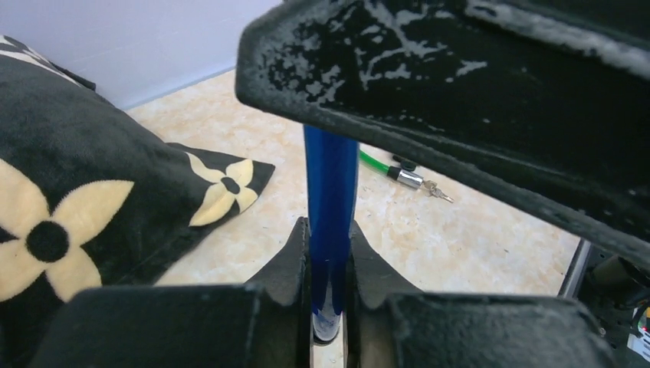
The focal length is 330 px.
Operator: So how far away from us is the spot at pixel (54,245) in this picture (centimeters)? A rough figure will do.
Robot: 29 centimeters
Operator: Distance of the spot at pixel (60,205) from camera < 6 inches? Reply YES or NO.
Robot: NO
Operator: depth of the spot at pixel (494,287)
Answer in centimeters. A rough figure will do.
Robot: 46 centimeters
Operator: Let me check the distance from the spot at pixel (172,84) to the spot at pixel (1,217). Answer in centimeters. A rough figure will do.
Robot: 44 centimeters
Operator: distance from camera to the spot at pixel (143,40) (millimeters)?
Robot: 561 millimeters
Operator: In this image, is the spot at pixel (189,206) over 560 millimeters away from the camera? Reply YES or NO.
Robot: NO
